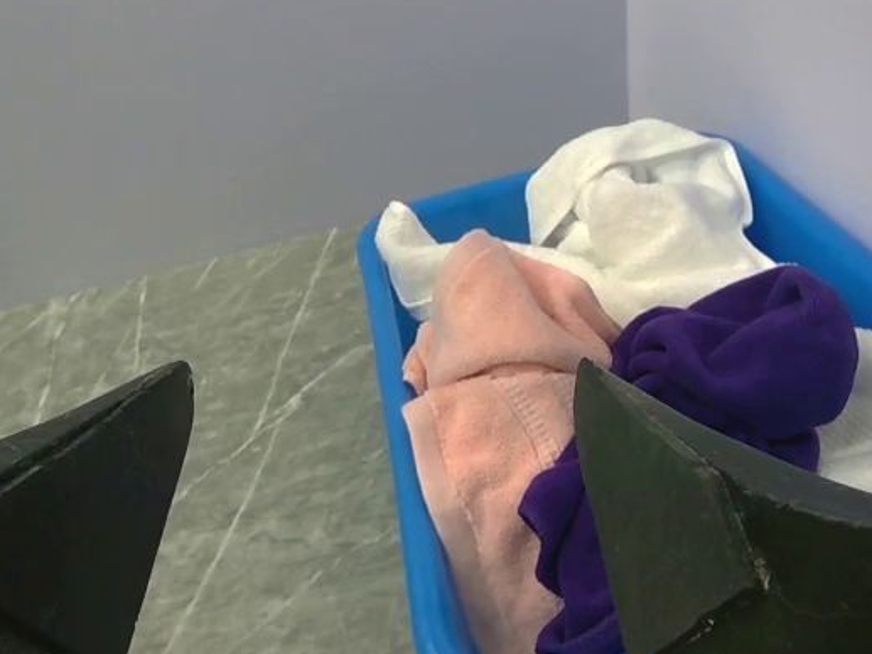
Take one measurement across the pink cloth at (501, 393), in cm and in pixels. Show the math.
Physical span ≈ 18.1 cm
Edge pixels: (460, 593), (529, 258)
Apparent span = √((529 - 460)² + (593 - 258)²) = 342 px
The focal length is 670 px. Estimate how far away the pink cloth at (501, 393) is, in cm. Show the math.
Depth = focal length · physical span / apparent span = 670 · 18.1 / 342 = 35.5 cm
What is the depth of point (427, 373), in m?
0.391
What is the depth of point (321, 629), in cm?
42.4
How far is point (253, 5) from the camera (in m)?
0.629
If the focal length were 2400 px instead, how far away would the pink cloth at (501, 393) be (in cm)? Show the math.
Depth = focal length · physical span / apparent span = 2400 · 18.1 / 342 = 127.0 cm
